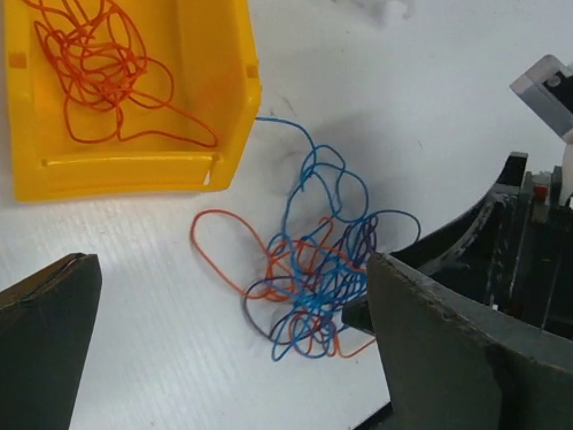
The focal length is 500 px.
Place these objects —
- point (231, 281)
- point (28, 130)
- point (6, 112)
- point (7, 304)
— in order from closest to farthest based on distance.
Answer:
point (7, 304) → point (28, 130) → point (6, 112) → point (231, 281)

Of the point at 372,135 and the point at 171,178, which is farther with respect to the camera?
the point at 372,135

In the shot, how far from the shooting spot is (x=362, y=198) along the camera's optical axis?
38.8 centimetres

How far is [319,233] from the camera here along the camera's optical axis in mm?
365

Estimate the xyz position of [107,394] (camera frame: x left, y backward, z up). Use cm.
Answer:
(10.4, -28.0, -10.4)

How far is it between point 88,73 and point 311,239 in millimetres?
185

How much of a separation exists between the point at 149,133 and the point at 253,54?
85mm

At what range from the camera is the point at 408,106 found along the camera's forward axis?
1.379 feet

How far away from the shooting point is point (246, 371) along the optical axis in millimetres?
327

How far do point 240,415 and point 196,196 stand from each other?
145 mm

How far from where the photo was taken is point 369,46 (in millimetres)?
403

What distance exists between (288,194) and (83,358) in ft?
0.773

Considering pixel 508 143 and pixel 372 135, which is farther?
pixel 508 143

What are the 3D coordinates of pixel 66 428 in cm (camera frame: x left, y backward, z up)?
(5.5, -11.9, -5.3)

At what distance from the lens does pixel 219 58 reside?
0.272 m

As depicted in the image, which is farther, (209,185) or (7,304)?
(209,185)

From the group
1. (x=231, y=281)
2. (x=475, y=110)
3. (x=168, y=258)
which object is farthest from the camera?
(x=475, y=110)

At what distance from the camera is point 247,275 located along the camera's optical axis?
333 millimetres

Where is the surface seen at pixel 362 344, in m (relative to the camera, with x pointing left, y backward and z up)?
(-0.055, -0.378, -0.095)

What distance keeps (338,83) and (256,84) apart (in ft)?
0.467

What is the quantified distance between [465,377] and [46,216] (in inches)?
9.67

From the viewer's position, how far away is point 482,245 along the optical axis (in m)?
0.243

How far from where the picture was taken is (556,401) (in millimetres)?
65
